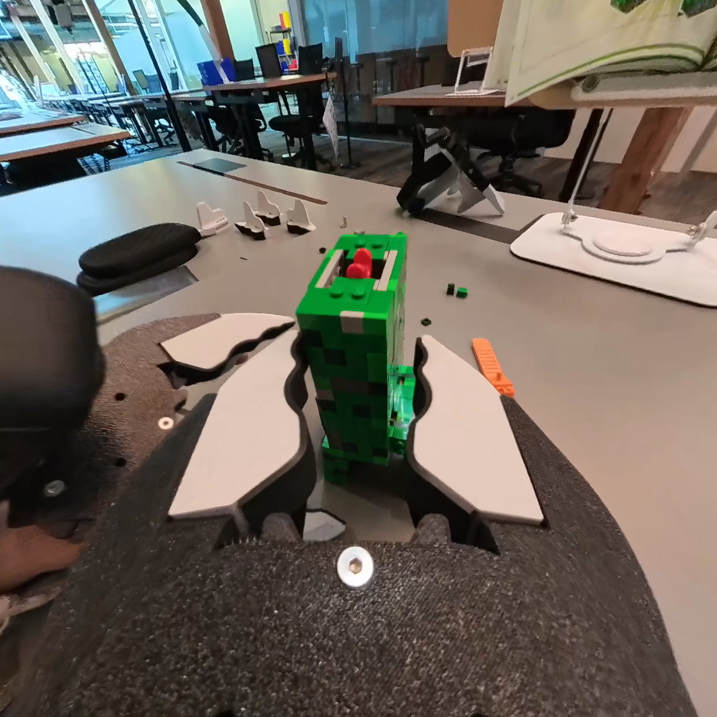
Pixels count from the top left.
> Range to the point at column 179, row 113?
About 423.2 centimeters.
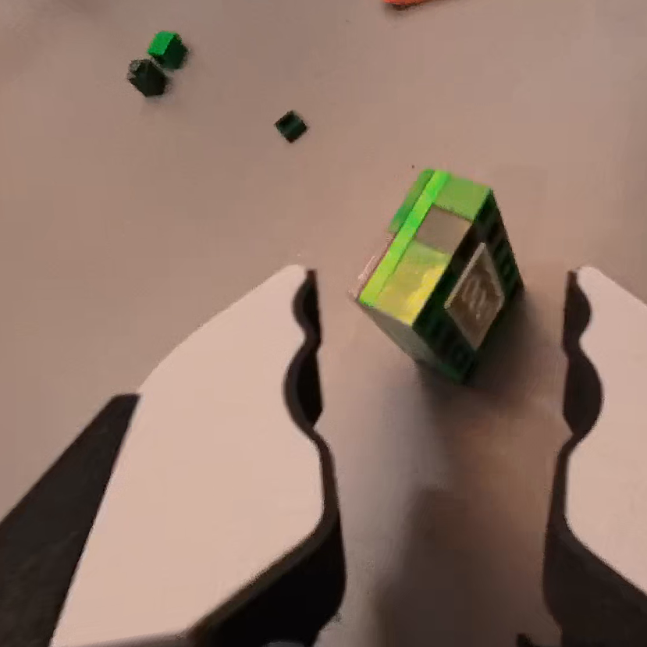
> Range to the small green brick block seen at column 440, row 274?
About 11.8 centimeters.
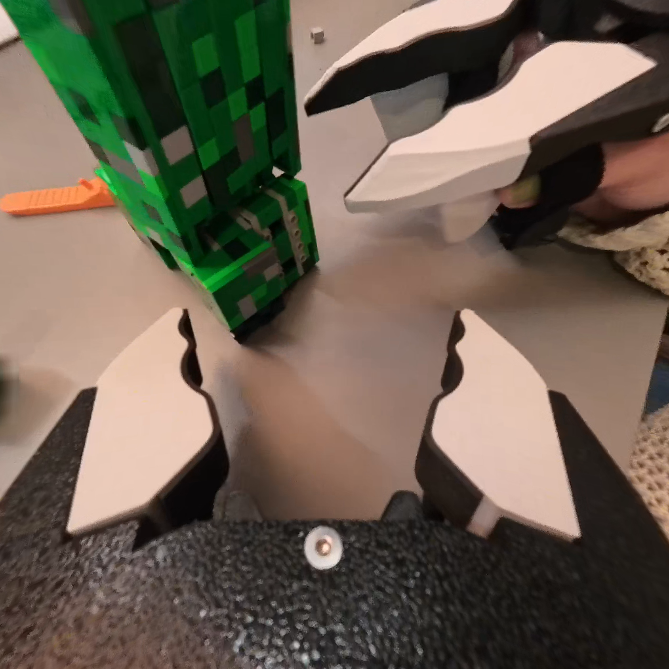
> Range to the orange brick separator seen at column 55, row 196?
About 18.9 centimeters.
